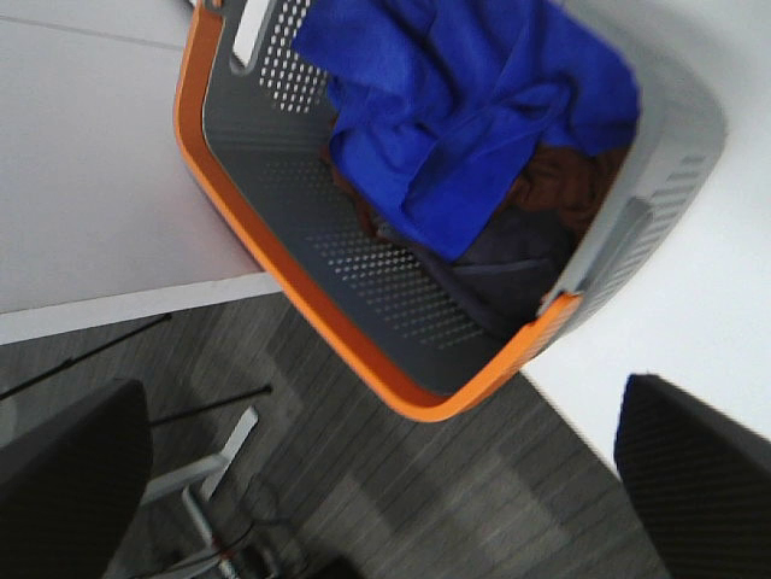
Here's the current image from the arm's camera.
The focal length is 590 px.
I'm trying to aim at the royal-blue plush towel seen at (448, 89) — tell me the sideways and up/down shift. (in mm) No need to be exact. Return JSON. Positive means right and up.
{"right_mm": 59, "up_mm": 32}

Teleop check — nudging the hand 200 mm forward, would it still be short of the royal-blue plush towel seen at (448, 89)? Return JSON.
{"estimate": true}

